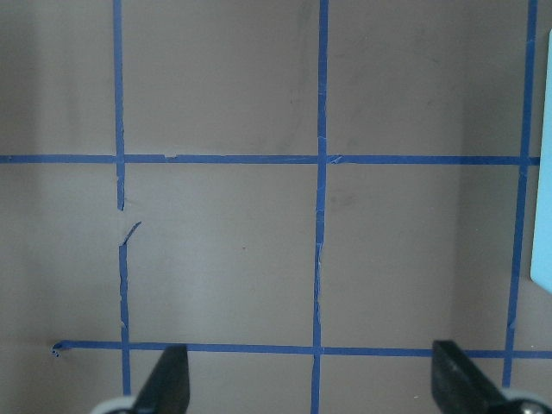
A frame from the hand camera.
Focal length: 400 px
Distance from camera to point x=90, y=327: does it exceed 10 inches? Yes.
Give the 3D distance separating point x=401, y=161 and point x=529, y=377. Give it in inches. 12.6
Give me the depth of point x=401, y=161. Give it in inches. 18.9
What's the distance from my viewpoint to point x=529, y=377 in inches? 19.8
From this vantage point, how far off is point x=374, y=91 in inches? 18.6
please estimate depth for point x=358, y=86
Give it in inches. 18.6
